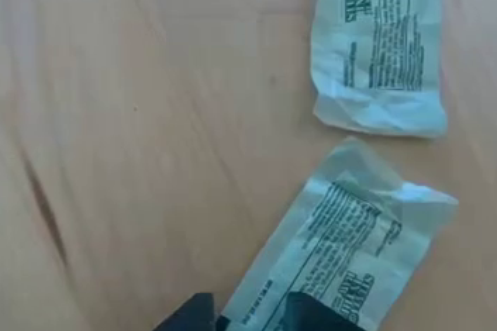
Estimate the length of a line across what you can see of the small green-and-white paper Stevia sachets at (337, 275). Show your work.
Actual size ≈ 3.3 cm
Opposite edges: (274, 234), (389, 309)
Apparent size = √((389 - 274)² + (309 - 234)²) = 137 px
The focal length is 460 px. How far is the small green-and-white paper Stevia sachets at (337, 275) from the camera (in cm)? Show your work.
Distance from the camera = focal length · actual size / apparent size = 460 · 3.3 / 137 = 11.1 cm
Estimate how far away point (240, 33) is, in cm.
10.7
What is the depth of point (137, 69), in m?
0.105
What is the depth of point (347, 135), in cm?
10.9
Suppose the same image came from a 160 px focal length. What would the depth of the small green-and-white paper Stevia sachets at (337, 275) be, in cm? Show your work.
Distance from the camera = focal length · actual size / apparent size = 160 · 3.3 / 137 = 3.9 cm
